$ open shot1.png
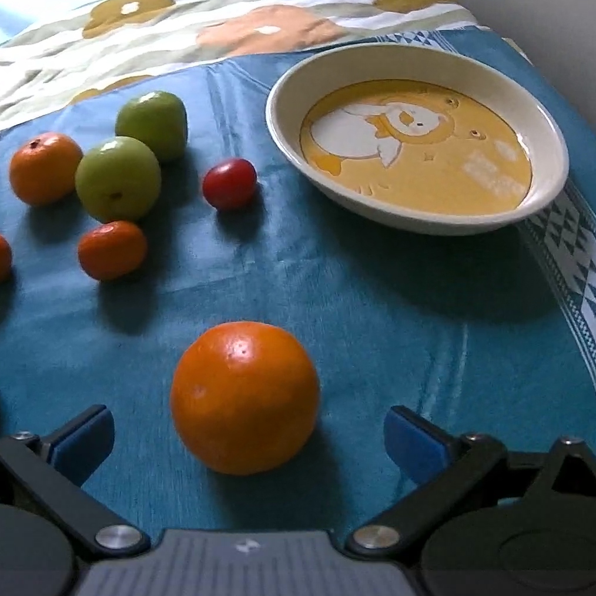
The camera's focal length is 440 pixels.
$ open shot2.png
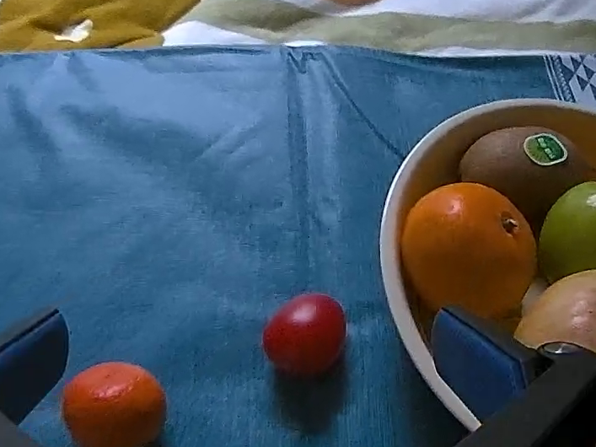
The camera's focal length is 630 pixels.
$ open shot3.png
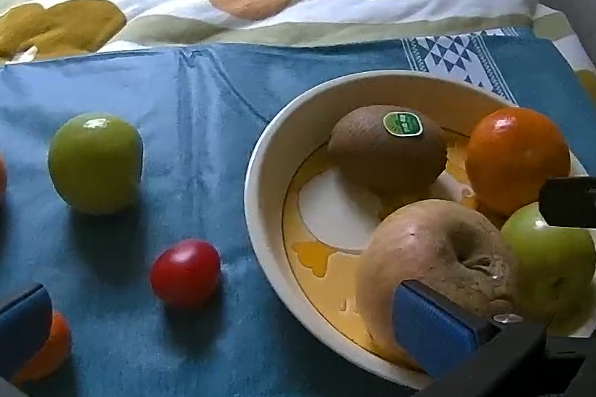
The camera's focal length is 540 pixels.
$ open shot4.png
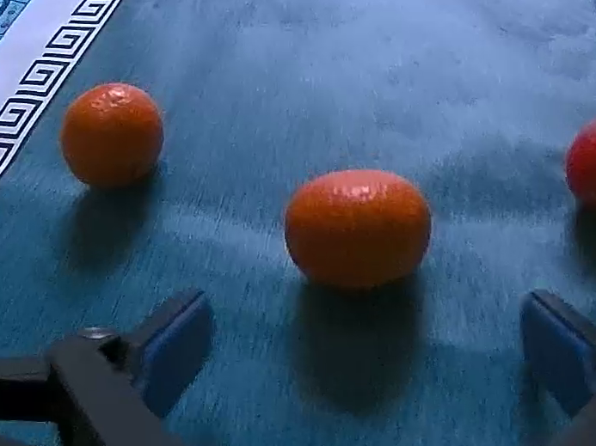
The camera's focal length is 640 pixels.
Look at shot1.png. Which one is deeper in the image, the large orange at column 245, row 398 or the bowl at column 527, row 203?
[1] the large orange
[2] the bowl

2

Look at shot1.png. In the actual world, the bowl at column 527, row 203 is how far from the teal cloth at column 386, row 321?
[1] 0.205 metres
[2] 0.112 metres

2

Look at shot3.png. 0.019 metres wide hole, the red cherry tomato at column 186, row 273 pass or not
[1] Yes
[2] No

2

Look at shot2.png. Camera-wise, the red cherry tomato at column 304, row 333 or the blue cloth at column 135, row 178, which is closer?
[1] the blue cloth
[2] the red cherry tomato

2

